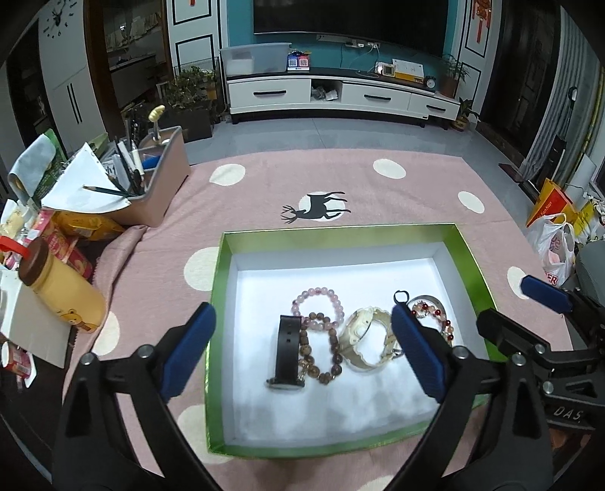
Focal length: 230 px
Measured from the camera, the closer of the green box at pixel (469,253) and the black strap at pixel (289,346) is the black strap.
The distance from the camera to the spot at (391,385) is 7.6 in.
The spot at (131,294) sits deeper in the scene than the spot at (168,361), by 7.2 in.
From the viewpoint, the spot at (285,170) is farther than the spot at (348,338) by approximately 8.8 in.
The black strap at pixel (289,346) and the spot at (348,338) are 2.3 in apart.
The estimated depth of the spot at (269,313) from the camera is 9.7 in.
